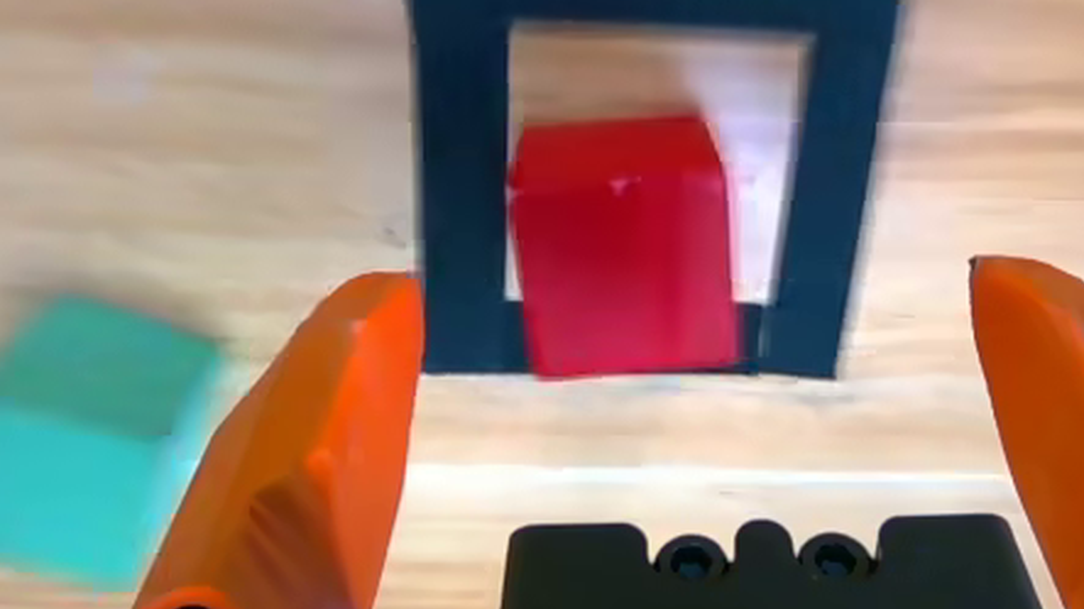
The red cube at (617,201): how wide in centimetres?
3.9
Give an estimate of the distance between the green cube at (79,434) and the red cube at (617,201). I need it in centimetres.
11.4
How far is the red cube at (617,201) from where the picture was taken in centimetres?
17.4
